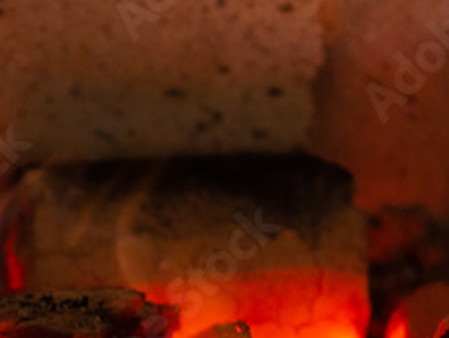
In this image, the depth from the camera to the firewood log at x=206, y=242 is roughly 62.9cm.
